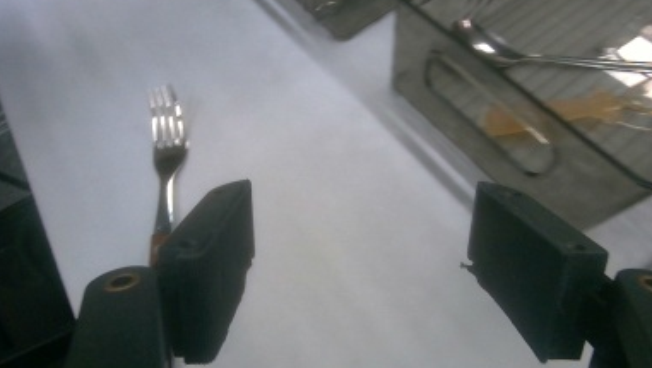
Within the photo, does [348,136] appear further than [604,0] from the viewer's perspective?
No

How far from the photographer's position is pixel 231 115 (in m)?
0.264

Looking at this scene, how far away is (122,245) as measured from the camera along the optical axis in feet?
0.756

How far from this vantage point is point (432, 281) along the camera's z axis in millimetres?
204

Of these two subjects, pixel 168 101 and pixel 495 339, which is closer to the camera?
pixel 495 339

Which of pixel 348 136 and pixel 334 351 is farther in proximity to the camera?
pixel 348 136

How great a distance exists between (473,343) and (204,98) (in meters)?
0.234

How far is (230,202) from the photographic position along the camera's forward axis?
0.086 m

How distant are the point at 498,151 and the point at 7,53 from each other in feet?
1.268

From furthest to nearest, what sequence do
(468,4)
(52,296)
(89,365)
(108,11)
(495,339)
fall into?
(108,11) → (52,296) → (468,4) → (495,339) → (89,365)

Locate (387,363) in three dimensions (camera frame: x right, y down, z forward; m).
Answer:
(0.032, 0.092, 0.190)

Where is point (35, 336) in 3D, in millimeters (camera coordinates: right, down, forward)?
(-200, 105, 256)

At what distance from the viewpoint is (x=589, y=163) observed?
5.92 inches

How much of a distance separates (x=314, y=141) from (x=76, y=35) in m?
0.234

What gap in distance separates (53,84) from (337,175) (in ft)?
0.786

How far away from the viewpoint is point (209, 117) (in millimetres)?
265

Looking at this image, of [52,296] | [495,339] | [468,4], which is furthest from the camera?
[52,296]

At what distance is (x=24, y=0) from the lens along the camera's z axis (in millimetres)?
335

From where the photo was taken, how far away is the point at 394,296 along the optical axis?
0.203m

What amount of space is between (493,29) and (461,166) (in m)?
0.118

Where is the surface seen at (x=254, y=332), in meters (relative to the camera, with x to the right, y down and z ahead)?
(-0.039, 0.081, 0.202)

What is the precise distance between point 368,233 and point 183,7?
9.85 inches

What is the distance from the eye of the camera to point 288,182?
238 millimetres
